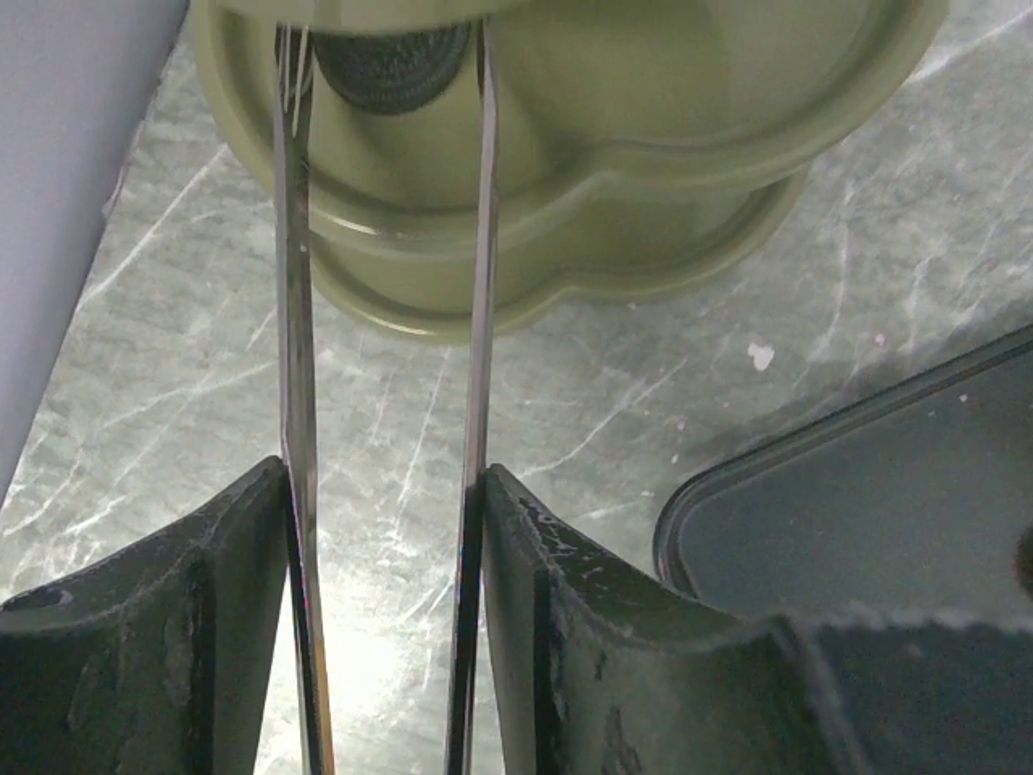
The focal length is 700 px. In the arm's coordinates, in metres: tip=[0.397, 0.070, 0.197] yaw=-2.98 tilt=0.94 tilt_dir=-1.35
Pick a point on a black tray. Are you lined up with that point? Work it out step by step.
Black tray: at (893, 509)
Where the gripper would land if it went straight down: (438, 448)
Offset right in the image ≈ 0.209 m
Offset up in the image ≈ -0.026 m
Image right, in the arm's axes = (cos(yaw), sin(yaw)) = (cos(-2.98), sin(-2.98)) = (-0.987, -0.161)
Image up, in the arm's axes = (-sin(yaw), cos(yaw)) = (0.161, -0.987)
Move = offset right × image right + offset up × image up = 0.209 × (-0.987, -0.161) + (-0.026) × (0.161, -0.987) = (-0.210, -0.008) m
Target = tip + move = (0.397, 0.070) + (-0.210, -0.008) = (0.187, 0.062) m
Distance to move = √((-0.210)² + (-0.008)²) = 0.210 m
Lined up (within 0.02 m)? 0.210 ≥ 0.02, so no
